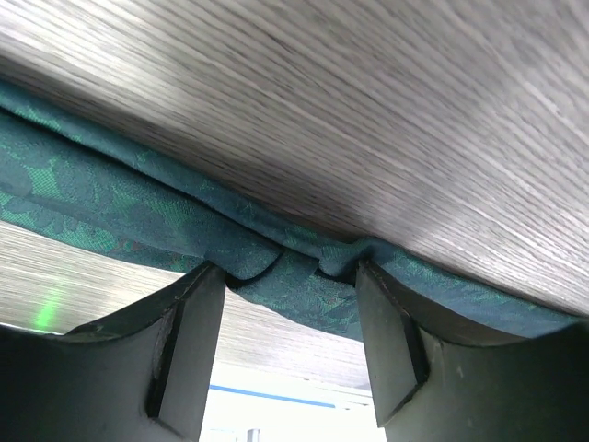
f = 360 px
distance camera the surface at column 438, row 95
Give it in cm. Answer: 9
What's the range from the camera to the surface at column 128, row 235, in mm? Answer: 118
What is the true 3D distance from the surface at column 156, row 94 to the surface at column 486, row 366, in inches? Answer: 3
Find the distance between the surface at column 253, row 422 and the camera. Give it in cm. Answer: 46
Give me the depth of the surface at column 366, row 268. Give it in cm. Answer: 13
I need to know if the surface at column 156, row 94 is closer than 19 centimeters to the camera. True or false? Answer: true
